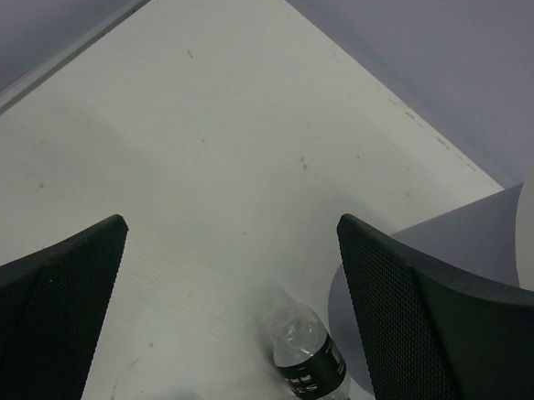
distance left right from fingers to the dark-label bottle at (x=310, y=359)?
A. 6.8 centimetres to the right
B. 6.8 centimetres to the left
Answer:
A
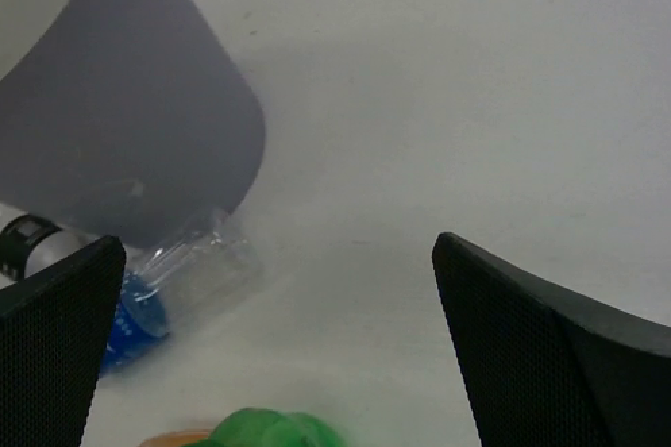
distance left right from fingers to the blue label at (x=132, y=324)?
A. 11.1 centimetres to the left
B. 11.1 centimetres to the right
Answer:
A
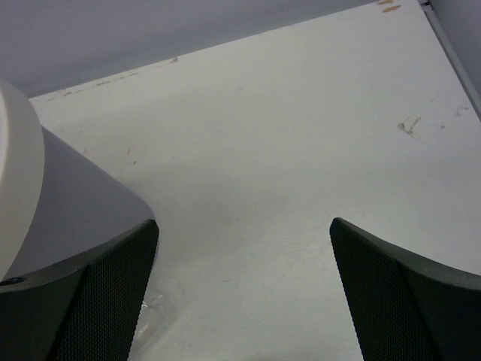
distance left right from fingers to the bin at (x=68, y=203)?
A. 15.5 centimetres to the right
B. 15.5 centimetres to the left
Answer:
B
